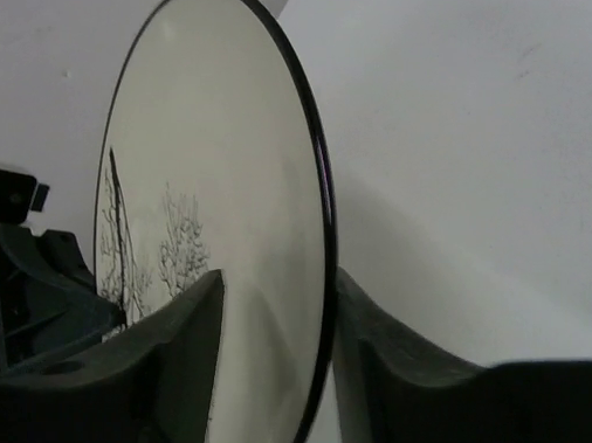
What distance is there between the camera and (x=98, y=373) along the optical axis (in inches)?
2.66

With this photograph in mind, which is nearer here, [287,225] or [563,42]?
[287,225]

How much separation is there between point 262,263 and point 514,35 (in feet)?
0.812

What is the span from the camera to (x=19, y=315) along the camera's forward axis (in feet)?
0.916

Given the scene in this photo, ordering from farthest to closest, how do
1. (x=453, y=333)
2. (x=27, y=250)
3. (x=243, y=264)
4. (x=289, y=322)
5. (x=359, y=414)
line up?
(x=27, y=250), (x=453, y=333), (x=243, y=264), (x=289, y=322), (x=359, y=414)

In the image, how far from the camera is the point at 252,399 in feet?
0.485

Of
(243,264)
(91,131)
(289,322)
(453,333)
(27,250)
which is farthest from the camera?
(91,131)

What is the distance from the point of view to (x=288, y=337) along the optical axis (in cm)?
13.5

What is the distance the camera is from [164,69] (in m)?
0.212

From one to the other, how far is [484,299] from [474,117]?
0.119 metres

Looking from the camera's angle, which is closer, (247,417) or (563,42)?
(247,417)

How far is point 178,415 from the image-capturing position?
0.087 meters

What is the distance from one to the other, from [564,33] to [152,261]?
266 millimetres

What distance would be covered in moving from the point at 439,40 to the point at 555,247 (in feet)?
0.600

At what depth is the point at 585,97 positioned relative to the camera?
0.812 ft

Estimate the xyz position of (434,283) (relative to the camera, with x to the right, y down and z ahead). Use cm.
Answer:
(8.5, 3.8, 28.3)

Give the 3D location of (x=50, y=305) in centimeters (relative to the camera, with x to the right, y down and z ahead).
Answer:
(-14.8, 5.1, 27.5)

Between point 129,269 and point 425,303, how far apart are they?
0.176m

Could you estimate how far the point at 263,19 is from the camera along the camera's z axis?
5.71 inches

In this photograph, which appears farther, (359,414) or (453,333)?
(453,333)

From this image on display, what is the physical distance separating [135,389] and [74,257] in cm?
28.3

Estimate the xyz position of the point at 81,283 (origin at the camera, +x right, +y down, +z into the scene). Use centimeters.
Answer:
(-13.6, 3.9, 29.0)

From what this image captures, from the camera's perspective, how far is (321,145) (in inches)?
4.93
